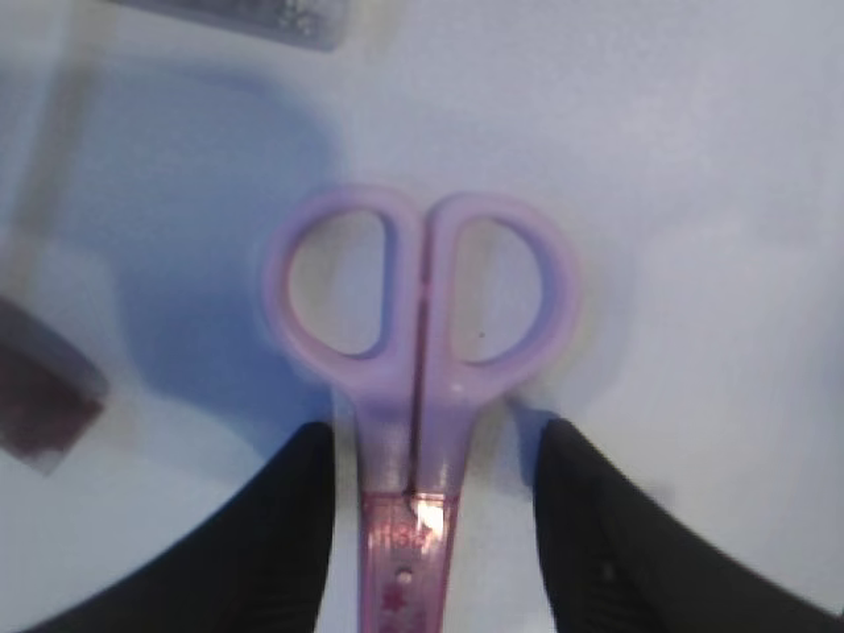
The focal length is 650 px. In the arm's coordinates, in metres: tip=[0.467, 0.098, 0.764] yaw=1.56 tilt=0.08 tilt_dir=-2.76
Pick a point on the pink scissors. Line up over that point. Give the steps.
Pink scissors: at (417, 396)
Where the gripper would land: (434, 465)
Error right in the image ~ -0.003 m
Error up in the image ~ 0.015 m
Image right, in the arm's axes = (cos(yaw), sin(yaw)) = (cos(1.56), sin(1.56)) = (0.011, 1.000)
Image up, in the arm's axes = (-sin(yaw), cos(yaw)) = (-1.000, 0.011)
Move = error right * image right + error up * image up = -0.003 * (0.011, 1.000) + 0.015 * (-1.000, 0.011) = (-0.015, -0.003) m
New position = tip + move = (0.467, 0.098) + (-0.015, -0.003) = (0.452, 0.095) m
Distance to move = sqrt((-0.015)**2 + (-0.003)**2) = 0.015 m
Lined up already (within 0.02 m)? 0.015 < 0.02, so yes
